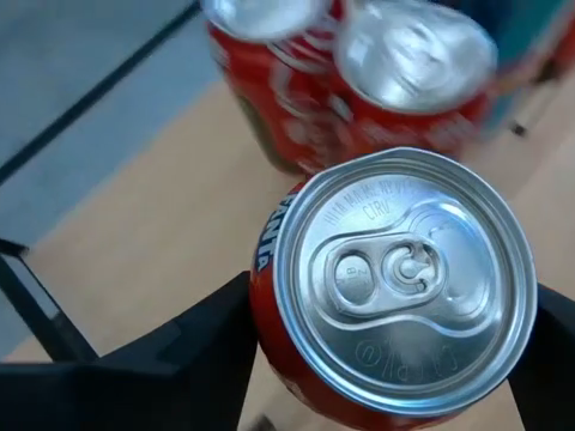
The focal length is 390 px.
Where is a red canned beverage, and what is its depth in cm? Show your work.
Pixel: (416, 53)
Endpoints: (334, 79), (490, 79)
Size in the image = 490 − 334 = 156 px
True size ≈ 5.7 cm
Distance = focal length × true size / size in the image = 390 × 5.7 / 156 = 14.2 cm
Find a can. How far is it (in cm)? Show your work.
Pixel: (394, 283)
Endpoints: (259, 336), (528, 247)
Size in the image = √((528 − 259)² + (336 − 247)²) = 283 px
True size ≈ 5.9 cm
Distance = focal length × true size / size in the image = 390 × 5.9 / 283 = 8.1 cm
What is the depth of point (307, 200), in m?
0.082
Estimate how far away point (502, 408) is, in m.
0.339
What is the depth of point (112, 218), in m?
0.275
